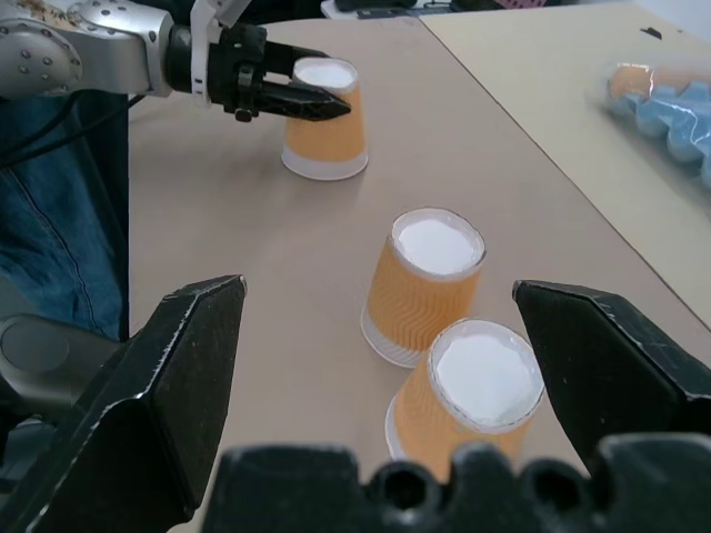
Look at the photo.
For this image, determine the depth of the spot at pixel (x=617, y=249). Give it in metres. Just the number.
0.360
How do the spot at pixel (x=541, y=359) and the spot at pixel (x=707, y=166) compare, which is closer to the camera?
spot at pixel (x=541, y=359)
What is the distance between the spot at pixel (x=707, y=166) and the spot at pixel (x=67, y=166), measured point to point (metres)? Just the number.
0.772
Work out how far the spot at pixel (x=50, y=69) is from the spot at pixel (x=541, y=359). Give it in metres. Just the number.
0.361
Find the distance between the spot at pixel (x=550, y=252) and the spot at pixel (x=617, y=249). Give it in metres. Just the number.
0.060
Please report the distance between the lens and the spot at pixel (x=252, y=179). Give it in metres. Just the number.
0.383
